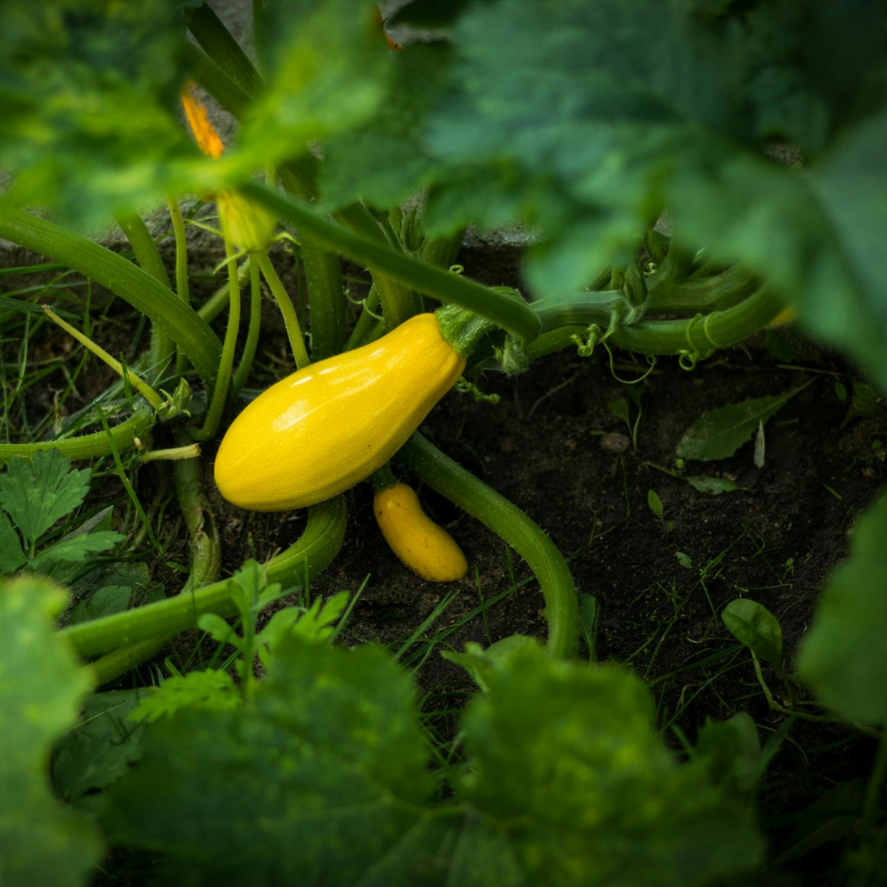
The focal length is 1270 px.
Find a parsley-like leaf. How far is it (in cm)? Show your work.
Pixel: (41, 492)
Edge pixels: (11, 518), (71, 465)
Apparent span = sqrt((71 - 11)^2 + (518 - 465)^2) = 80 px
True span ≈ 4.7 cm
Depth = focal length * true span / apparent span = 1270 * 4.7 / 80 = 74.6 cm
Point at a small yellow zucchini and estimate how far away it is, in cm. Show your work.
Pixel: (336, 418)
Edge pixels: (222, 492), (454, 346)
Apparent span = sqrt((454 - 222)^2 + (492 - 346)^2) = 274 px
True span ≈ 16.6 cm
Depth = focal length * true span / apparent span = 1270 * 16.6 / 274 = 76.9 cm
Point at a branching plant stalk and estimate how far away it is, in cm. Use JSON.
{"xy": [7, 452], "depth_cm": 78.7}
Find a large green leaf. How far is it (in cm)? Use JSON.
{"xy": [853, 238], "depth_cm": 47.3}
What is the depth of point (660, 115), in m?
0.516
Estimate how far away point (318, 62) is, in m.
0.499
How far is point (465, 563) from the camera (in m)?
0.828
